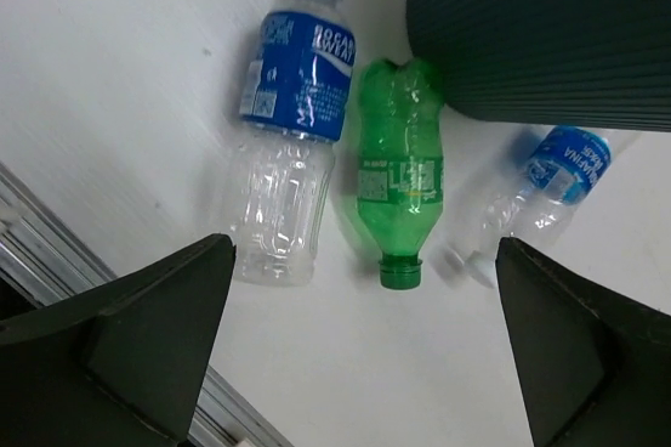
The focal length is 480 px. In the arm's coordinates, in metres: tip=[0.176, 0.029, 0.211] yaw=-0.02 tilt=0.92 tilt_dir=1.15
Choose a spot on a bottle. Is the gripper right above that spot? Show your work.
Bottle: pixel (401, 100)
Going straight down, the gripper lands at: (252, 205)
Offset right in the picture ~ 0.095 m
Offset up in the picture ~ 0.068 m
Picture right, in the arm's axes = (cos(yaw), sin(yaw)) = (cos(-0.02), sin(-0.02)) = (1.000, -0.020)
Picture up, in the arm's axes = (-sin(yaw), cos(yaw)) = (0.020, 1.000)
Move = offset right * picture right + offset up * picture up = 0.095 * (1.000, -0.020) + 0.068 * (0.020, 1.000) = (0.096, 0.066) m
New position = tip + move = (0.176, 0.029) + (0.096, 0.066) = (0.272, 0.095) m
Distance to move = sqrt(0.096**2 + 0.066**2) = 0.116 m
Lined up (within 0.02 m)? 0.116 >= 0.02, so no
